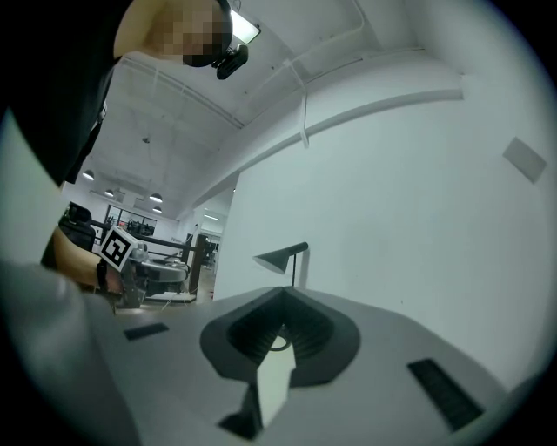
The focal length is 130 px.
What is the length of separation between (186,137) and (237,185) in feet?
8.248

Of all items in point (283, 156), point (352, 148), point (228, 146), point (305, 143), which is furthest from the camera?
point (228, 146)

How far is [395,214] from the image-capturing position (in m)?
0.477

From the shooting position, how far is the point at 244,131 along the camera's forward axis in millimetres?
2185

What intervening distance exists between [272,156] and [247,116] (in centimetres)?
171.0

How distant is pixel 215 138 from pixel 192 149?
0.774 metres

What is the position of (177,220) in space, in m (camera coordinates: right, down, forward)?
(-5.503, -0.036, 5.733)

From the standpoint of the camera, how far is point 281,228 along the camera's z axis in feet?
2.909

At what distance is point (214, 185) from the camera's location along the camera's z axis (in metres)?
2.201

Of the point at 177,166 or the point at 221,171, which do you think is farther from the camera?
the point at 177,166

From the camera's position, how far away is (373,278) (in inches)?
18.30

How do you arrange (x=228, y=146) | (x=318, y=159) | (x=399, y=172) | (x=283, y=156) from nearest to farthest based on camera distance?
1. (x=399, y=172)
2. (x=318, y=159)
3. (x=283, y=156)
4. (x=228, y=146)

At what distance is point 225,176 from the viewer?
74.33 inches

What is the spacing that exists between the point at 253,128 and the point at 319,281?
2.346 meters

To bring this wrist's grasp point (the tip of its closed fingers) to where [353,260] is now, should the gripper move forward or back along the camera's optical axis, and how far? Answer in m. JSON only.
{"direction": "forward", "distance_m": 0.436}

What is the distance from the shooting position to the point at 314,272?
0.645m

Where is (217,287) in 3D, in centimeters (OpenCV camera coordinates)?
(-71.0, 70.3, 121.9)

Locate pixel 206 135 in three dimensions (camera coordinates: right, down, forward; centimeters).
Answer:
(-188.8, -209.9, 259.6)

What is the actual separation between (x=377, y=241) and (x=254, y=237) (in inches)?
33.34

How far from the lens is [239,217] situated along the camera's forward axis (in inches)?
51.30

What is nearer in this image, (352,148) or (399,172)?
(399,172)

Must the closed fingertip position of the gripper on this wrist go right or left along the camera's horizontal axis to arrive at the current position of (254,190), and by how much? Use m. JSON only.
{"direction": "left", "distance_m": 0.289}

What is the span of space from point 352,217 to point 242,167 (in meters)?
1.492

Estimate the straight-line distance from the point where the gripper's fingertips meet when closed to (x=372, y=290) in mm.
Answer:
562

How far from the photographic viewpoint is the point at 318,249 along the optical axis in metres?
0.670

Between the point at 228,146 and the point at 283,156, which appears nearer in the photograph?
the point at 283,156

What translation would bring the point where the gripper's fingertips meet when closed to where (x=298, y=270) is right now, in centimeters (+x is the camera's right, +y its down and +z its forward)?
(8.9, 22.0, 59.9)
